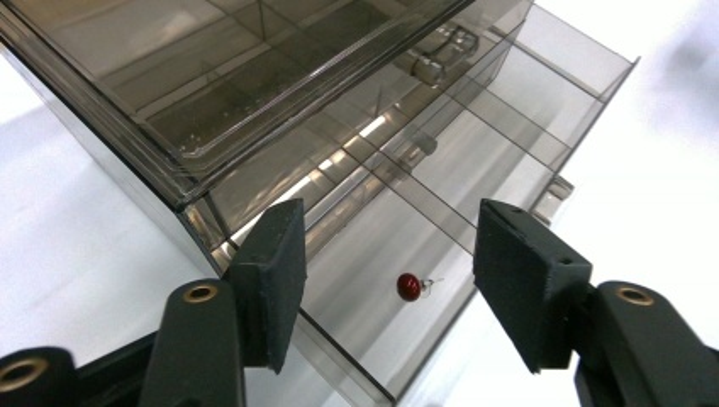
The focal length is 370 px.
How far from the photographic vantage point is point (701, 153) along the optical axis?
0.26m

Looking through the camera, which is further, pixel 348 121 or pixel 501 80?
pixel 501 80

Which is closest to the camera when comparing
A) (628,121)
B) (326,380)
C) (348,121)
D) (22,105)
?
(348,121)

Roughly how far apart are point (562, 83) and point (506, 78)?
45 millimetres

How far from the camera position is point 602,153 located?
0.828 feet

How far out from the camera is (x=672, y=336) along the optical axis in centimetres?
5.5

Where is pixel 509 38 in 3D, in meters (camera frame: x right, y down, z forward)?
(0.091, -0.100, 0.221)

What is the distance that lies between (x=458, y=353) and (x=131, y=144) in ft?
0.53

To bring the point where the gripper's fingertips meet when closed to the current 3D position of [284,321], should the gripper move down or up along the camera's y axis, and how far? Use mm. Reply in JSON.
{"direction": "down", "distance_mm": 18}

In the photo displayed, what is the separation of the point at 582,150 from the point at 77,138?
1.047 feet

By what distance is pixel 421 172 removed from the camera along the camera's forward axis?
8.98 inches

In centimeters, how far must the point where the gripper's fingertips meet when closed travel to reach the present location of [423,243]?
9.7

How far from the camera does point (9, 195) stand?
0.635 ft

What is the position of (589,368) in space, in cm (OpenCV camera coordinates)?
(4.1, 3.0, 6.5)

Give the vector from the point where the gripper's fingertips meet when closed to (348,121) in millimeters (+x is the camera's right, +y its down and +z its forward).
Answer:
(-14, -37, 18)

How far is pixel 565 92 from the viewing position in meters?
0.28

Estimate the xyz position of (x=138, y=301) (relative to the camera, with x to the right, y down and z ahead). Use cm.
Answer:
(-10.6, 4.6, 17.4)

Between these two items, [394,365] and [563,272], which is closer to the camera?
[563,272]

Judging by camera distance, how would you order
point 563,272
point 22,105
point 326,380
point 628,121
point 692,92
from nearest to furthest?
point 563,272, point 326,380, point 22,105, point 628,121, point 692,92

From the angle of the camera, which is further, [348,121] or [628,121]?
[628,121]

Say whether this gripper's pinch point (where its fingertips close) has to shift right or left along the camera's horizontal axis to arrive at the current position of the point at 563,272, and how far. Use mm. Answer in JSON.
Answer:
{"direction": "right", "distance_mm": 29}

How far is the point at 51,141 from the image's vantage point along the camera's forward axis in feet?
0.70

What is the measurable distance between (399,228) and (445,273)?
35 mm

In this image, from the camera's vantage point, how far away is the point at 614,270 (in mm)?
209

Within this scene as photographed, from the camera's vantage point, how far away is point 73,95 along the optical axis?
0.326 feet

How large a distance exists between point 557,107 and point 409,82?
6.94 inches

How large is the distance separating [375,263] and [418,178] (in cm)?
6.2
